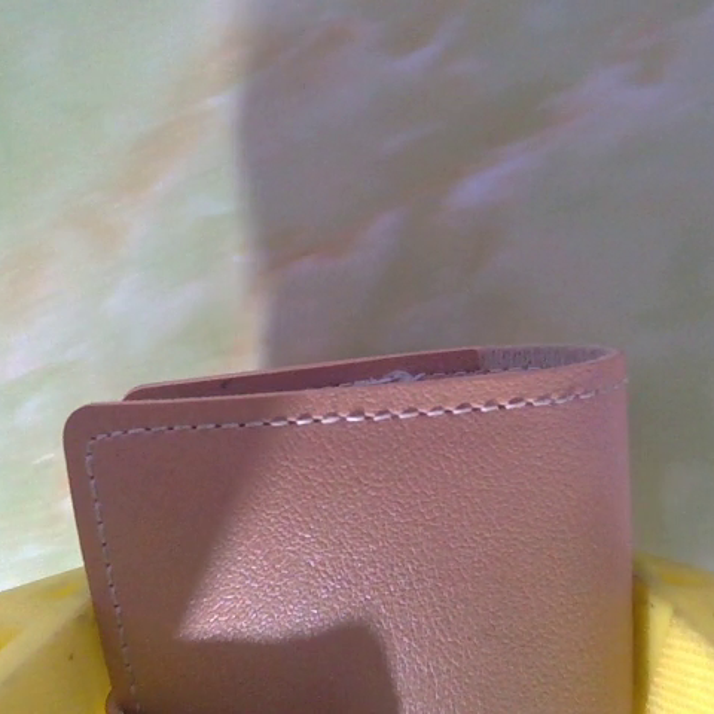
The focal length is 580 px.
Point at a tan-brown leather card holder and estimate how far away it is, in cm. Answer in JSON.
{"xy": [384, 534], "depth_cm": 6.1}
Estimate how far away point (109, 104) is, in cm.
10.4
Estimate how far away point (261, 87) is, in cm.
10.0
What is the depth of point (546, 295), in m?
0.10
